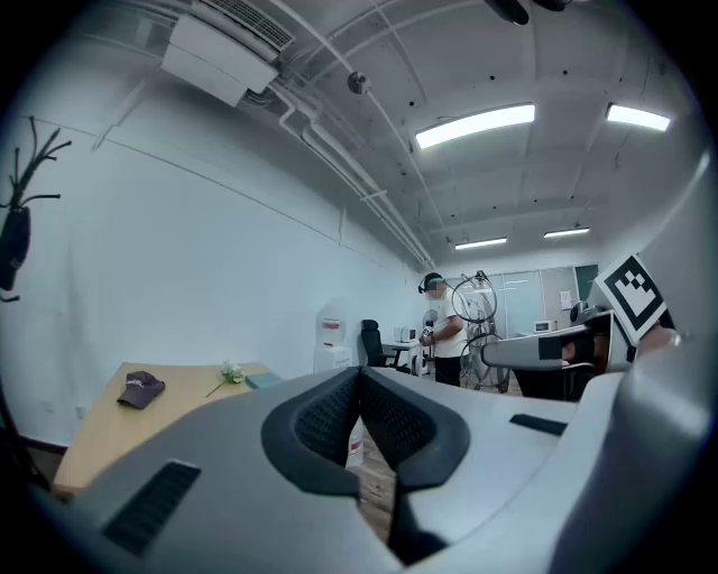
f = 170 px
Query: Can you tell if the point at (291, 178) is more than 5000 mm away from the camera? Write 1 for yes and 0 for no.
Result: 0
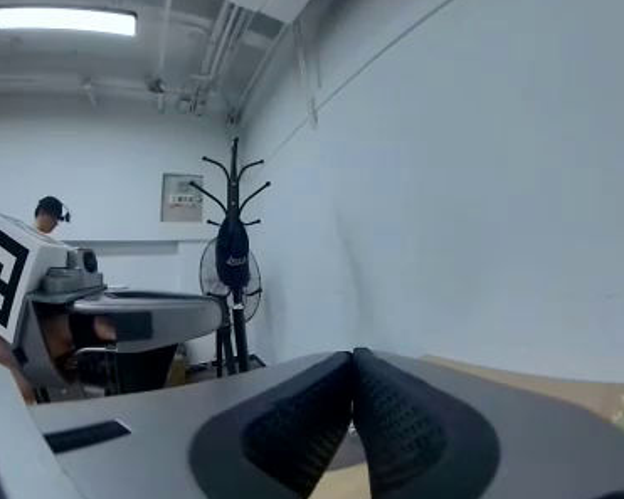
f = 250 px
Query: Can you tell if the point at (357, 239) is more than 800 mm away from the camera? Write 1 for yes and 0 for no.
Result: 1
